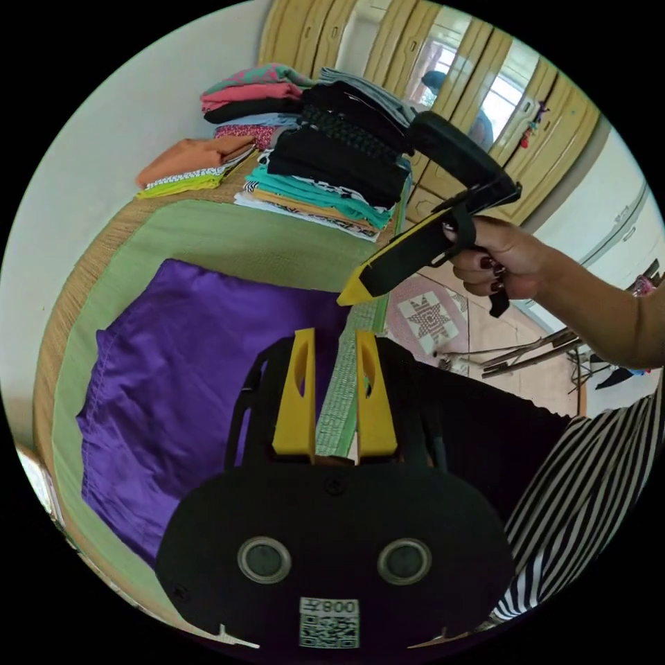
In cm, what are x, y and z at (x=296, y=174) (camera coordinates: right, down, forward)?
(-7.7, -33.3, 30.7)

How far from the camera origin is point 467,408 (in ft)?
0.687

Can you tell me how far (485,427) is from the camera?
18.9 centimetres

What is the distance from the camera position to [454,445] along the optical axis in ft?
0.640

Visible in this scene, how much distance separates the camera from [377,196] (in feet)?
1.053

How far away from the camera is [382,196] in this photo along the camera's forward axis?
12.50 inches

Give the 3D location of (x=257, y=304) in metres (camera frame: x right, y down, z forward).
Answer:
(-0.116, -0.051, 0.276)

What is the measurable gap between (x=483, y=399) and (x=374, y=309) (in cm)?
22.1

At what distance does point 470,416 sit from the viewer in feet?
0.668

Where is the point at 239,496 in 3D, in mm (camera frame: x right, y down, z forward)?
(-28, 46, 41)

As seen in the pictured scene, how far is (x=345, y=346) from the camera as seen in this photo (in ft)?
0.986

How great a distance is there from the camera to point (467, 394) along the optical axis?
0.219 meters

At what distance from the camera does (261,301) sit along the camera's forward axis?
276mm
